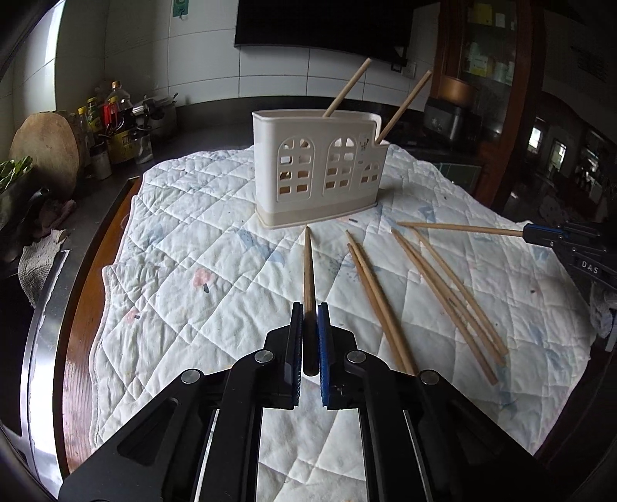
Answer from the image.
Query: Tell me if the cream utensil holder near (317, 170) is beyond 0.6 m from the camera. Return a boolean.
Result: false
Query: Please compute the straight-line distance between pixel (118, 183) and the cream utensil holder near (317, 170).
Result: 0.564 m
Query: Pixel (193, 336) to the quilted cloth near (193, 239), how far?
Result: 0.142 m
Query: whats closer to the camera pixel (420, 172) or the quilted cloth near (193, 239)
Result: the quilted cloth near (193, 239)
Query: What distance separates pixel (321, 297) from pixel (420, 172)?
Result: 0.472 m
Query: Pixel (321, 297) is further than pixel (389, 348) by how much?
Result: 0.041 m
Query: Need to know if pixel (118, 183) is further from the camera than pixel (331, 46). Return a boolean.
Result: false
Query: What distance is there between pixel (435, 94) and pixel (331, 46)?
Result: 0.777 m
